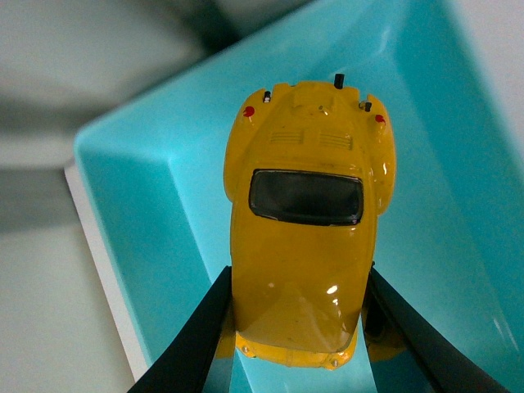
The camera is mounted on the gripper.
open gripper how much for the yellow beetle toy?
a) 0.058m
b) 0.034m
b
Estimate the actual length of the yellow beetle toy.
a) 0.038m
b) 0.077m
b
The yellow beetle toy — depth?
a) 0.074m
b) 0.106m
a
